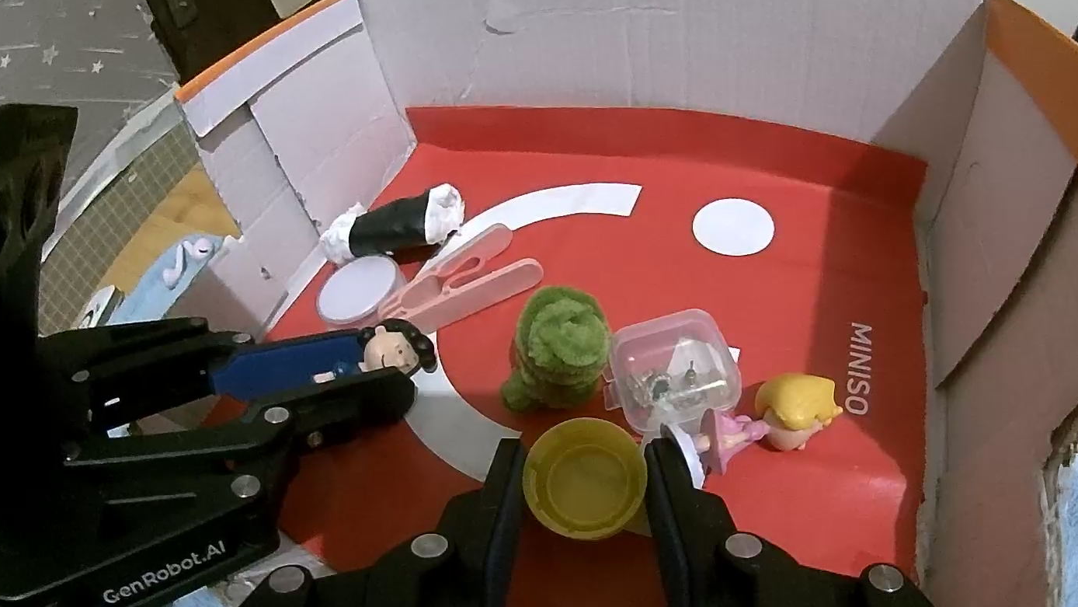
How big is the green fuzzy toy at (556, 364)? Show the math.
Real size: about 3.4 cm
Edge pixels: (546, 405), (575, 290)
Size in pixels = sqrt((575 - 546)^2 + (405 - 290)^2) = 119 px
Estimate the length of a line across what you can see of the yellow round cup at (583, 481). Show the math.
Real size: about 3.0 cm
Edge pixels: (570, 537), (599, 419)
Size in pixels = sqrt((599 - 570)^2 + (537 - 419)^2) = 122 px
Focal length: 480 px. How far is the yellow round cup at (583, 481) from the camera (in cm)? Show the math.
Distance from the camera = focal length * real size / size in pixels = 480 * 3.0 / 122 = 11.8 cm
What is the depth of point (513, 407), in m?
0.14
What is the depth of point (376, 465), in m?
0.14
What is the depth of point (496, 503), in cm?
9.3
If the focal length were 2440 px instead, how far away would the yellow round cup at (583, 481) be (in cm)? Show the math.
Distance from the camera = focal length * real size / size in pixels = 2440 * 3.0 / 122 = 60.0 cm
